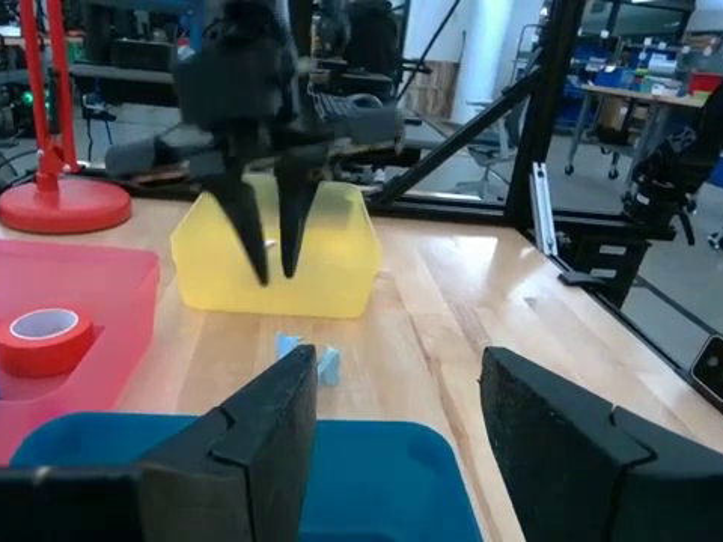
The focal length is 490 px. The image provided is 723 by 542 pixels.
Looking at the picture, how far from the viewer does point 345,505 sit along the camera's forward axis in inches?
9.72

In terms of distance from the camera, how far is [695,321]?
102.12 inches

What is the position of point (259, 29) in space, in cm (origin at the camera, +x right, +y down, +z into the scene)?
(-5.9, -14.1, 28.2)

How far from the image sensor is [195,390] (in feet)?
1.125

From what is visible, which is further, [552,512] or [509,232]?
[509,232]

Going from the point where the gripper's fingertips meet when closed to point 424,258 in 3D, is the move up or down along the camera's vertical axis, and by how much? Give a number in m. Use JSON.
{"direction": "up", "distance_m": 0.036}

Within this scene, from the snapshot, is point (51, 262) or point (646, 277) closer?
point (51, 262)

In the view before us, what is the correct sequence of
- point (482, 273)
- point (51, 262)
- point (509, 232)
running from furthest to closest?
point (509, 232), point (482, 273), point (51, 262)

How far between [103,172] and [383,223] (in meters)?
0.440

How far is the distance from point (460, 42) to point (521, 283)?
4975mm

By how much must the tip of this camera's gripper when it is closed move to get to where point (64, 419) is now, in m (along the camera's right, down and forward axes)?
(-0.140, 0.046, 0.102)

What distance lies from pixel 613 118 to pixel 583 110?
1.269ft

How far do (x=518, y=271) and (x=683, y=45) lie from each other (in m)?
5.353

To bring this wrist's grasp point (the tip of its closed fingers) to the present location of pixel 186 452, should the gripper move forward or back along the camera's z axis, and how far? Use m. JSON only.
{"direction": "back", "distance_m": 0.049}

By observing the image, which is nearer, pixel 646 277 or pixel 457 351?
pixel 457 351

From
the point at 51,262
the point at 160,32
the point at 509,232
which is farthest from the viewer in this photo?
the point at 160,32

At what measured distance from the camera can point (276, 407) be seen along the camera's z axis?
74 mm

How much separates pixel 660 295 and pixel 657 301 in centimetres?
12.0

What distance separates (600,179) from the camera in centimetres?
504.7

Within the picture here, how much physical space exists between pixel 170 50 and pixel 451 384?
3.176ft

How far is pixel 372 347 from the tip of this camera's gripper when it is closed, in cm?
31.6

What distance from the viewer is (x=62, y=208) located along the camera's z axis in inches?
22.29

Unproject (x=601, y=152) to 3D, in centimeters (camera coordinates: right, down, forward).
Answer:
(263.3, -129.6, 539.1)

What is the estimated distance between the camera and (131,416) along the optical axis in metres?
0.219

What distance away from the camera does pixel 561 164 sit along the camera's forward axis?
17.231 feet

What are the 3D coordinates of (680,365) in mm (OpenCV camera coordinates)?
(296, 88, 456)

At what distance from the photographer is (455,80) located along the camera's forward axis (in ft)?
16.565
